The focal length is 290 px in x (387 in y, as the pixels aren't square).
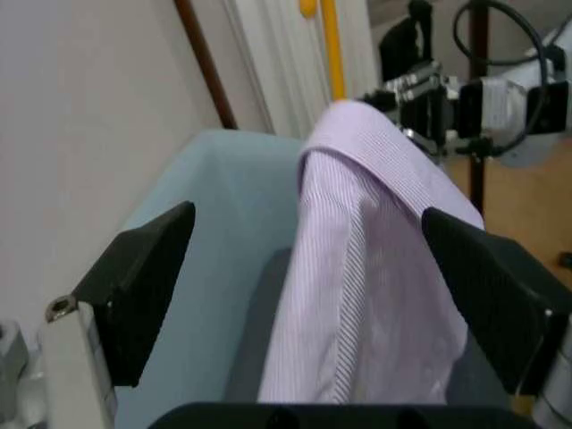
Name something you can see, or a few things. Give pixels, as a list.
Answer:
- shirt (384, 296)

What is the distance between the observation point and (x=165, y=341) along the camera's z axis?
64.0 centimetres
